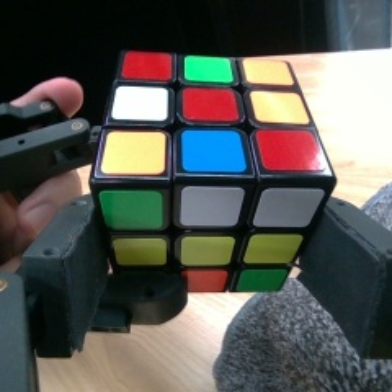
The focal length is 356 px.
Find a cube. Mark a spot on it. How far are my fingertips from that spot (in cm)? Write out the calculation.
Where the fingertips would meet: at (203, 216), depth ≈ 11.2 cm
Cube: at (209, 164), depth ≈ 7.7 cm
Ahead = object depth − fingertip depth = 7.7 − 11.2 = -3.5 cm
Right of the fingertips ≈ -0.1 cm
Down from the fingertips ≈ -1.3 cm
Straight-line distance = √(ahead² + right² + down²) = √((-3.5)² + (-0.1)² + (-1.3)²) = 3.7 cm
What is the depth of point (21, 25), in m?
0.913
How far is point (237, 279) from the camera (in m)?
0.105
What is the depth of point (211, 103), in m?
0.089
